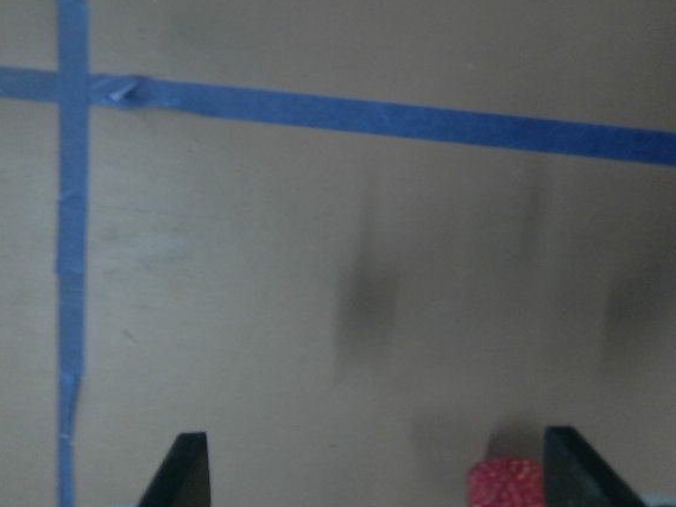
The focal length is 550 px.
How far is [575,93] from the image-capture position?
0.167m

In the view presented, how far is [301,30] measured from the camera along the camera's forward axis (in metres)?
0.167

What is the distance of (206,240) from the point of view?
0.609 feet

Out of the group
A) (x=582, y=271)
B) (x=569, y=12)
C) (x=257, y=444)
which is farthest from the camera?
(x=257, y=444)

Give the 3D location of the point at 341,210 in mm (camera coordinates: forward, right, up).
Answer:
(181, 1, 14)

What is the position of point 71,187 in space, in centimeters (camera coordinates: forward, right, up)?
(18.3, -8.9, 2.2)

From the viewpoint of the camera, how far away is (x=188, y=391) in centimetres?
20.1

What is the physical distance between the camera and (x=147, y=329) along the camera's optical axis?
0.195 meters

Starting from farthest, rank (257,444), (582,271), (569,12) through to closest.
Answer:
(257,444)
(582,271)
(569,12)

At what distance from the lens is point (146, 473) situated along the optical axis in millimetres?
211

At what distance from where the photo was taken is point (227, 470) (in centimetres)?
20.9

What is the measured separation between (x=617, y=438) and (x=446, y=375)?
0.215 ft

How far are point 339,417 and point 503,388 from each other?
0.059m

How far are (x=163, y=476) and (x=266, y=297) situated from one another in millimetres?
77

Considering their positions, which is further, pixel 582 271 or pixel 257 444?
pixel 257 444

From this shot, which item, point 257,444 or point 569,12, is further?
point 257,444

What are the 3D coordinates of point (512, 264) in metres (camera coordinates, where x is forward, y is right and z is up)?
(0.183, 0.058, -0.004)

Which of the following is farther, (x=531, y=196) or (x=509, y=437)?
(x=509, y=437)

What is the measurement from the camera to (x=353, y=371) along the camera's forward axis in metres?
0.195

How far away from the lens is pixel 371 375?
0.196 metres

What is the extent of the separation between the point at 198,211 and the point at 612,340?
14.6 centimetres

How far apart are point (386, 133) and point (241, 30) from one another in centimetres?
5.5

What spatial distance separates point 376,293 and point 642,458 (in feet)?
0.373
